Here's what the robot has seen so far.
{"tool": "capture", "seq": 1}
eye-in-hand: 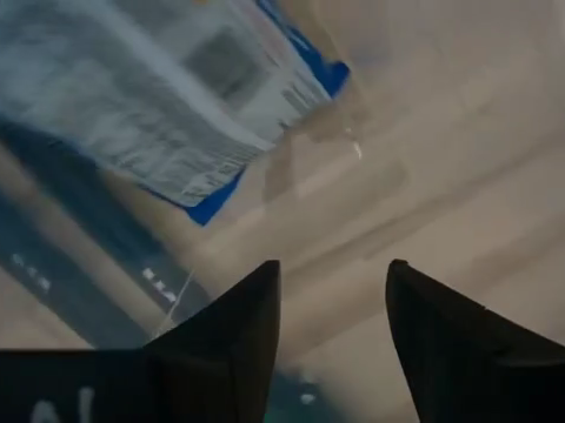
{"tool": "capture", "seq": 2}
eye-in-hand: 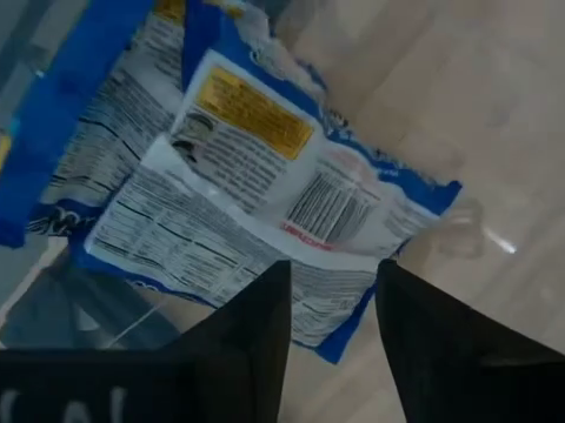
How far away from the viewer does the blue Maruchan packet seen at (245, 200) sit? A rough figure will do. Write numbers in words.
Thirteen centimetres.
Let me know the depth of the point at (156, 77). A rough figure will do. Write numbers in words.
Eleven centimetres.
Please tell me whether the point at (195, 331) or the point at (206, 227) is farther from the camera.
The point at (206, 227).
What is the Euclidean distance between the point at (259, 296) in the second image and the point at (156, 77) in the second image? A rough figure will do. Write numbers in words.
Seven centimetres.
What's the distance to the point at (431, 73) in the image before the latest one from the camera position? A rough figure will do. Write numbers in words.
Twenty-one centimetres.
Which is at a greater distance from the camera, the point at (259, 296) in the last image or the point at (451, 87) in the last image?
The point at (451, 87) in the last image.
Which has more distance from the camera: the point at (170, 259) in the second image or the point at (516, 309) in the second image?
The point at (516, 309) in the second image.
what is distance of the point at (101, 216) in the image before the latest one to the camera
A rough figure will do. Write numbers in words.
Twenty-four centimetres.
